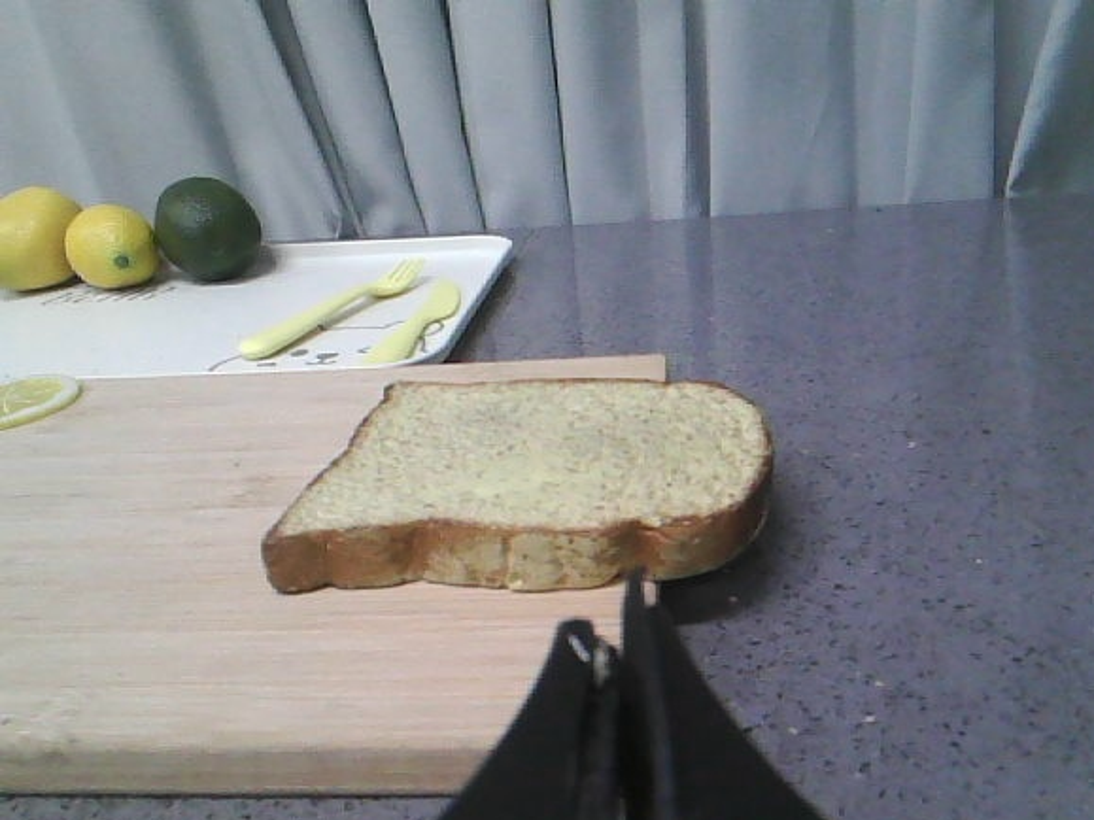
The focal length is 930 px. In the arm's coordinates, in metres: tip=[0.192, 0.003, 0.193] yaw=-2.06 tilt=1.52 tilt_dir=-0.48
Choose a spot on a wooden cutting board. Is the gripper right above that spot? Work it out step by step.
Wooden cutting board: pixel (170, 605)
Going straight down, the gripper lands: below the image
Gap right in the image ≈ -0.132 m
Gap up in the image ≈ 0.128 m
Image right, in the arm's axes = (cos(yaw), sin(yaw)) = (cos(-2.06), sin(-2.06)) = (-0.470, -0.883)
Image up, in the arm's axes = (-sin(yaw), cos(yaw)) = (0.883, -0.470)
Move = gap right · image right + gap up · image up = -0.132 · (-0.470, -0.883) + 0.128 · (0.883, -0.470) = (0.175, 0.056) m
Target = tip + move = (0.192, 0.003) + (0.175, 0.056) = (0.367, 0.059) m
Length of the move = √(0.175² + 0.056²) = 0.184 m
Lined up (within 0.02 m)? 0.184 ≥ 0.02, so no
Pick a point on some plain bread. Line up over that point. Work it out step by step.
Plain bread: pixel (537, 484)
Going straight down, the gripper lands: below the image
Gap right in the image ≈ -0.027 m
Gap up in the image ≈ 0.151 m
Image right, in the arm's axes = (cos(yaw), sin(yaw)) = (cos(-2.06), sin(-2.06)) = (-0.470, -0.883)
Image up, in the arm's axes = (-sin(yaw), cos(yaw)) = (0.883, -0.470)
Move = gap right · image right + gap up · image up = -0.027 · (-0.470, -0.883) + 0.151 · (0.883, -0.470) = (0.146, -0.047) m
Target = tip + move = (0.192, 0.003) + (0.146, -0.047) = (0.338, -0.044) m
Length of the move = √(0.146² + (-0.047)²) = 0.153 m
Already lined up (within 0.02 m)? 0.153 ≥ 0.02, so no
